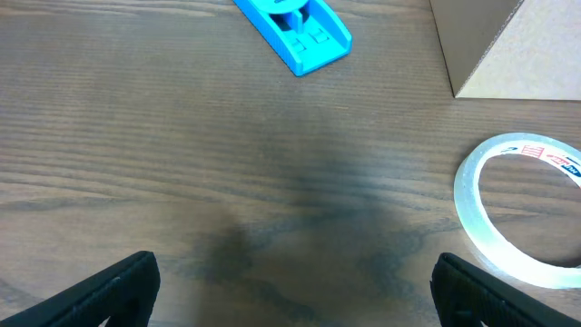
Give the fingertip-relative position of the blue pack, gripper frame.

Shift 0.2 inches to the right, 2.7 inches up and 7.5 inches forward.

Is the tape roll beyond where the jaws end up after a 0.8 inches advance along their pointing direction? (Y/N)

Y

Does the hand have to go higher or lower in its camera image to point at the tape roll?

Direction: down.

